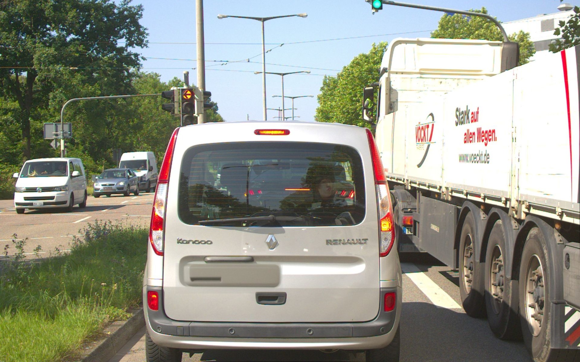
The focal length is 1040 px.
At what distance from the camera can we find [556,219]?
689 cm

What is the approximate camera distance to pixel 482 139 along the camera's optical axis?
9491 mm

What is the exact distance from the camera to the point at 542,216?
7.24 meters

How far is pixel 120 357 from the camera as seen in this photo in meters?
8.04

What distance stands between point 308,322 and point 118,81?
69.7 m

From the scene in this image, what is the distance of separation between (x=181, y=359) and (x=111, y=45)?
69.1m

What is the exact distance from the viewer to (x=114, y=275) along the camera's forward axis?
11.1m

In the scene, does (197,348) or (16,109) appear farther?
(16,109)

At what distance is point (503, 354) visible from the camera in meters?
8.29

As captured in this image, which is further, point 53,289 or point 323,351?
point 53,289

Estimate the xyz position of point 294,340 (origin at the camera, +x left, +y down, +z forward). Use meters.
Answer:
(-0.04, 1.03, 6.60)

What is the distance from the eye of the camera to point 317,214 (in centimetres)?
831

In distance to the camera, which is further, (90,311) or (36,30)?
(36,30)

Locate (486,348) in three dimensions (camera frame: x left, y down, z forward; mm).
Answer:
(-1630, 1404, 8515)

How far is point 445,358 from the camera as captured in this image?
804 cm

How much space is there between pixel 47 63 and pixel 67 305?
63.2 m

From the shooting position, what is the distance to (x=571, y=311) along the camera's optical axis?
669 centimetres

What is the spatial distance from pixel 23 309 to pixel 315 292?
2.97 metres

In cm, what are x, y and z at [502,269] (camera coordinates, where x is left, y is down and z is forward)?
(-185, 79, 895)

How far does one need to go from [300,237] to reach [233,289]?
549mm

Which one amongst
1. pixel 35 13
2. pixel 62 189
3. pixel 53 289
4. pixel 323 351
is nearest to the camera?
pixel 323 351

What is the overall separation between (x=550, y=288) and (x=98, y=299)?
4.32m

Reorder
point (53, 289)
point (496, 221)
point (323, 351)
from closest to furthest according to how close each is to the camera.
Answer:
point (323, 351)
point (496, 221)
point (53, 289)
